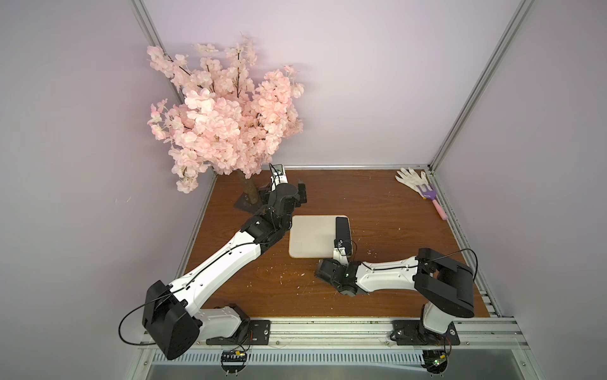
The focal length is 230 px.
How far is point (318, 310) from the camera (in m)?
0.796
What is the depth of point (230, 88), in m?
0.751
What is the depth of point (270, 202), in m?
0.551
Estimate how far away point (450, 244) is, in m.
0.955
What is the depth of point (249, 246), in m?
0.503
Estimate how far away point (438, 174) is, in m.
1.239
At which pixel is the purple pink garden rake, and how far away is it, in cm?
(431, 193), 111.1 cm
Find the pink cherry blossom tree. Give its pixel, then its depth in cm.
(224, 112), 55.8 cm
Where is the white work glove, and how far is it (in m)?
(409, 179), 1.179 m
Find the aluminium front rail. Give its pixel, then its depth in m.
(287, 332), 0.767 m
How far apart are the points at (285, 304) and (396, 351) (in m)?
0.385
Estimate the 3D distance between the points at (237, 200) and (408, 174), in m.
0.884
